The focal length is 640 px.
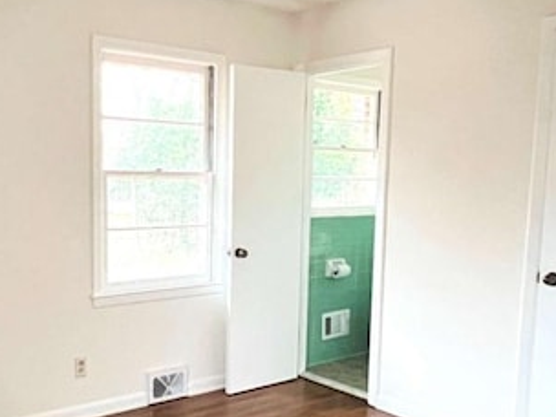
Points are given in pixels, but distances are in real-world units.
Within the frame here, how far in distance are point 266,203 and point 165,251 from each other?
72 centimetres

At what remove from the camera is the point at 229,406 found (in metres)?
3.77

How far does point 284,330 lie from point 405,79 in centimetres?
171

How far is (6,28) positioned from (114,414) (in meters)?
2.16

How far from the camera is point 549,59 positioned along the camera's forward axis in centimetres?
326

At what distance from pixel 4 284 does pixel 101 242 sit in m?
0.60

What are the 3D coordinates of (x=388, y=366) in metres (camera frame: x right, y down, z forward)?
(0.64, 0.95, 3.91)

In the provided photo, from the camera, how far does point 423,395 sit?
12.3ft

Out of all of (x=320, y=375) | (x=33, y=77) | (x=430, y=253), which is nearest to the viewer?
(x=33, y=77)

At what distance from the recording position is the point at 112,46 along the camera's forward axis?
11.4ft

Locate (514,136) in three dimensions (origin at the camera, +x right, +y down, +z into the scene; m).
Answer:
(1.12, -0.34, 3.38)

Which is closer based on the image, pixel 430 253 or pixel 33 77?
pixel 33 77

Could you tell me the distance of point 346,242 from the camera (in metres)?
4.89

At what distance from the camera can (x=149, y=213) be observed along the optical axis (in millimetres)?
3729

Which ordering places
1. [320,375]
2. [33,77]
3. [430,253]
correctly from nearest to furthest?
1. [33,77]
2. [430,253]
3. [320,375]

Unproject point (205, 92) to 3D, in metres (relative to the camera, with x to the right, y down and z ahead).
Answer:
(-0.46, -0.72, 4.01)

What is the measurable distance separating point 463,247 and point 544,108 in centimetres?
78

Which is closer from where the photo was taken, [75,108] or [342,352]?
[75,108]

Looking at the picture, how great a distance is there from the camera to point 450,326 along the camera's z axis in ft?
11.9

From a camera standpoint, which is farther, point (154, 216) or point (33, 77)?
point (154, 216)

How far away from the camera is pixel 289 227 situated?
168 inches

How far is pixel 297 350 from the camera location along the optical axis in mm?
4385

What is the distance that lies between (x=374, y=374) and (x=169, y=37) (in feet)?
7.72
